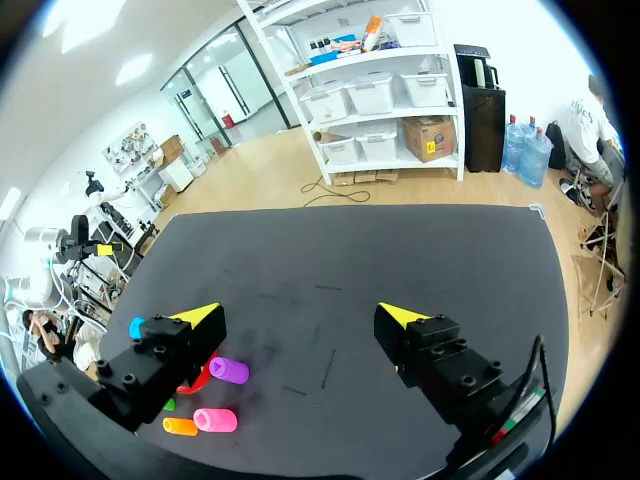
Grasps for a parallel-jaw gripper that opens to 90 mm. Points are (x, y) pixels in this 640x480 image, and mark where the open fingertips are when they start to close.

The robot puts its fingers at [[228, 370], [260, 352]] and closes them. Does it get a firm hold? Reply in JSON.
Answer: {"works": false, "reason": "finger_hits_object"}

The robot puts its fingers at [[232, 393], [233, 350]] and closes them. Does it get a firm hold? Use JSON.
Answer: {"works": true}

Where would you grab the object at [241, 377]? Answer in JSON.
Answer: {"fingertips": [[228, 388], [235, 354]]}

